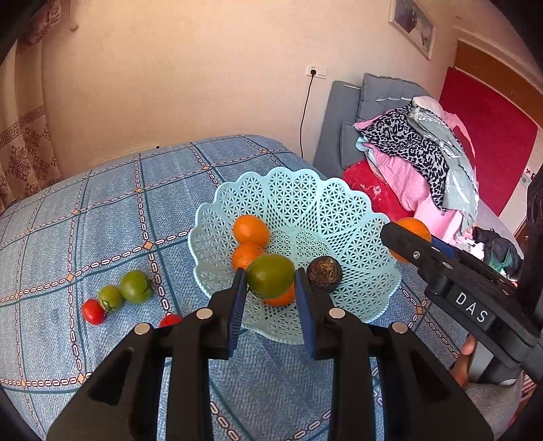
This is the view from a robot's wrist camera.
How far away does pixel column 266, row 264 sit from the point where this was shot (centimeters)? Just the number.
12
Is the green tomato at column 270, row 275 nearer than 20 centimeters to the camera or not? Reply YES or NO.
YES
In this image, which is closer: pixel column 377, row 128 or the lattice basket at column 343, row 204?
lattice basket at column 343, row 204
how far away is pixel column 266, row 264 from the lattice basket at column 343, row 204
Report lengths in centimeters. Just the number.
18
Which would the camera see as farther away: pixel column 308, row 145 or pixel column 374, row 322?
pixel column 308, row 145
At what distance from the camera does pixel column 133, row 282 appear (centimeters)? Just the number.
16
